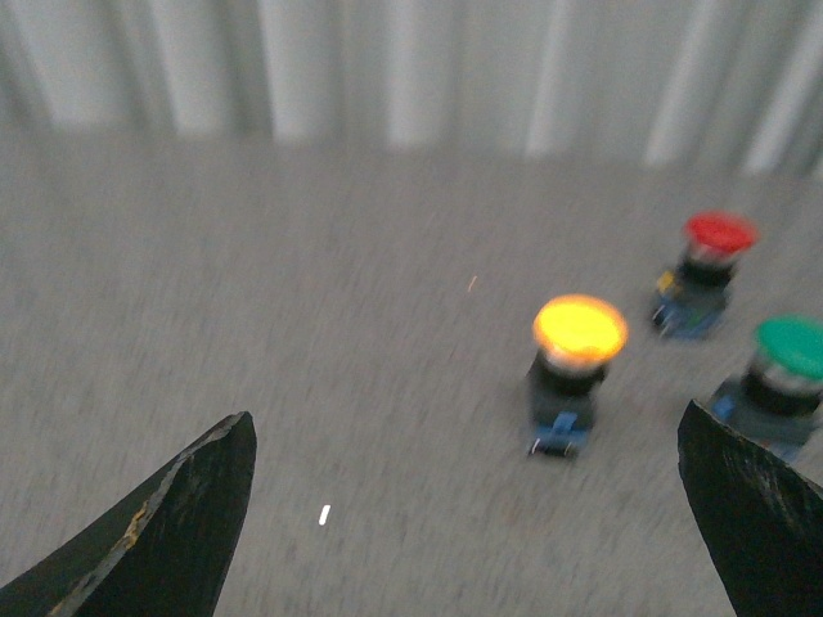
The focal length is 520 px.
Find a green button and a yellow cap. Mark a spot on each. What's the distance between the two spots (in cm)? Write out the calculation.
Green button: pixel (790, 339), depth ≈ 21.5 cm
Yellow cap: pixel (579, 327), depth ≈ 22.2 cm
Difference across the image ≈ 8.8 cm
Depth difference = 22.2 − 21.5 = 0.7 cm
Total distance = √(difference across the image² + depth difference²) = √(8.8² + 0.7²) = 8.8 cm
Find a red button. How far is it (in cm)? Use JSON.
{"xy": [724, 232], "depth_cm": 29.1}
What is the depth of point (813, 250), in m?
0.43
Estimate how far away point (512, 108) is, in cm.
59.0
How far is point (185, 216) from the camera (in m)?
0.47
